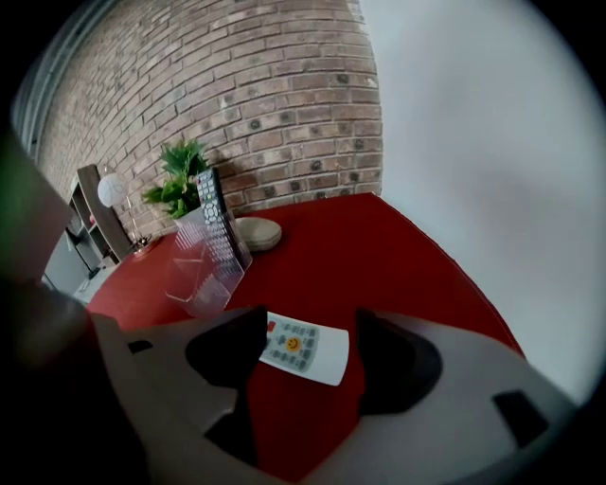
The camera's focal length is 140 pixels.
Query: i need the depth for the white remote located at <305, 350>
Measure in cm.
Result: 12.2 centimetres
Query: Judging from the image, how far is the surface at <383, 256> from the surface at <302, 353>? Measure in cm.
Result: 19.6 centimetres
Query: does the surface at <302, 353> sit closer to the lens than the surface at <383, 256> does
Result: Yes
